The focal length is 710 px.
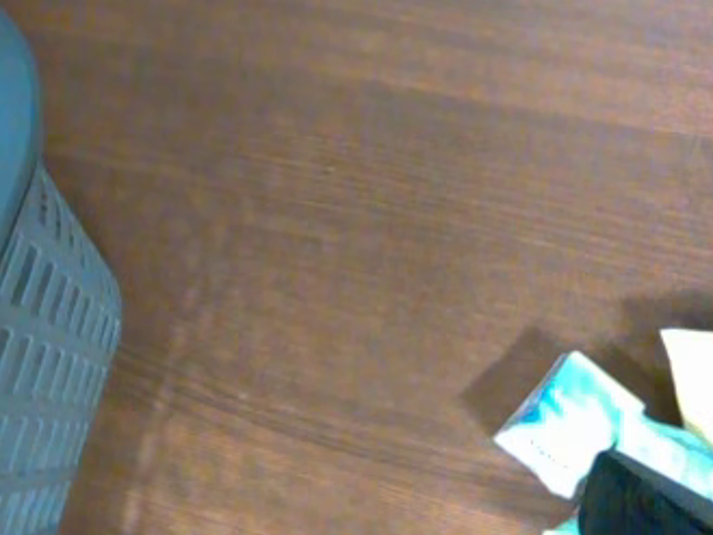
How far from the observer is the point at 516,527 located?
46.0 cm

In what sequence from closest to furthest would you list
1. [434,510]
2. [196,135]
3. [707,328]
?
1. [434,510]
2. [707,328]
3. [196,135]

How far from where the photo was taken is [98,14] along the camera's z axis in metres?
0.564

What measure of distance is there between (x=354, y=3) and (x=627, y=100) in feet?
0.709

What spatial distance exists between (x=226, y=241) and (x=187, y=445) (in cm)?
14.7

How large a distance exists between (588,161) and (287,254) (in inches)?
8.76

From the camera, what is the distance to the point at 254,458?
46.9 cm

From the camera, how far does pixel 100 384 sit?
0.465m

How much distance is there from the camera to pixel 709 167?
0.525 m

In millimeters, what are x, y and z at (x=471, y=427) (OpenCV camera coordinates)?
(72, 104, 476)

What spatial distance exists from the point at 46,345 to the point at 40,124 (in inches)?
5.29

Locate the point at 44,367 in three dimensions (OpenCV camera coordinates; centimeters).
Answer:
(-15.0, 4.8, 32.1)

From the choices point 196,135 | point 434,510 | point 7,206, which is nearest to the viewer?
point 7,206

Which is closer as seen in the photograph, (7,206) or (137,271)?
(7,206)

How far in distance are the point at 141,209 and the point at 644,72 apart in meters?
0.383

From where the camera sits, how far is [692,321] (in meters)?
0.496

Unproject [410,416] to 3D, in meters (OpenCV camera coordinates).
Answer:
(0.034, 0.098, 0.477)

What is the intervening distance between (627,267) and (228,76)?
1.052 feet

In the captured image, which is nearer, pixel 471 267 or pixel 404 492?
pixel 404 492

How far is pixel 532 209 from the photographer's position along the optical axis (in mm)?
517

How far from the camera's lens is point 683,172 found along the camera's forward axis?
1.720 ft

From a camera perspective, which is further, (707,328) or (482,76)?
(482,76)

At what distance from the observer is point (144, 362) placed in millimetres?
485
